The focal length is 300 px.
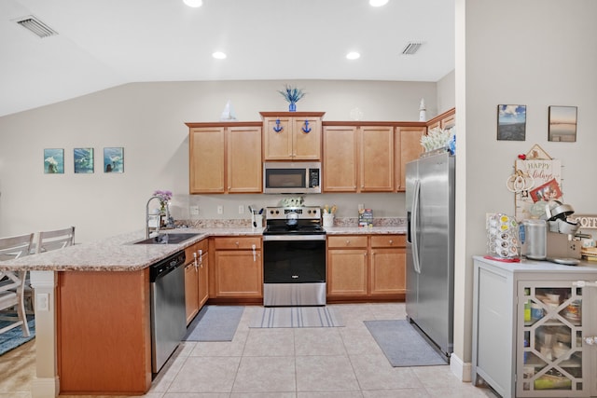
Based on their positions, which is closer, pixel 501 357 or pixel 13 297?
pixel 501 357

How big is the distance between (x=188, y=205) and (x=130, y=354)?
2.55 m

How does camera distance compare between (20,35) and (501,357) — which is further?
(20,35)

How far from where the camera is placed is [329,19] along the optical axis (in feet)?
9.54

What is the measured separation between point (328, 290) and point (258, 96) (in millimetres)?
2828

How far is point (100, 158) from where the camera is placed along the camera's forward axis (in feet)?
14.4

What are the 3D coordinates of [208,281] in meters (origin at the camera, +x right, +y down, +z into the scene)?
(-1.08, 0.99, 3.64)

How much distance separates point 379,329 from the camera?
120 inches

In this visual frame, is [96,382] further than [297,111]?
No

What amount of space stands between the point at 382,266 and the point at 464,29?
2569mm

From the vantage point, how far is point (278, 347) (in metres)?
2.69

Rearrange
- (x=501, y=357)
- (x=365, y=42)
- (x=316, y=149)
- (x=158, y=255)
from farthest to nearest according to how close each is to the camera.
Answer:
1. (x=316, y=149)
2. (x=365, y=42)
3. (x=158, y=255)
4. (x=501, y=357)

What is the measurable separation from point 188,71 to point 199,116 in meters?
0.60

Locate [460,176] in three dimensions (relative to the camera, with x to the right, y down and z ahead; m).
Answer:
(1.18, -0.16, 2.22)

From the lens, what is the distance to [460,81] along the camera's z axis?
222 centimetres

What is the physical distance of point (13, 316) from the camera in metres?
3.19

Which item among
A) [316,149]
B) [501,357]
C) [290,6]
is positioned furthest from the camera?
[316,149]

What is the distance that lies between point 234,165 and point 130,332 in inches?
95.5

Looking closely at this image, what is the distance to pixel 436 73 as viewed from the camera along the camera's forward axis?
13.6ft

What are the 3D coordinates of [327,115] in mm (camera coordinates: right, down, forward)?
(422, -1204, 4371)

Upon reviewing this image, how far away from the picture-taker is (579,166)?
2162 mm

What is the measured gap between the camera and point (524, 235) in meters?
2.10

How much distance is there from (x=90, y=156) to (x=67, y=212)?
2.93ft
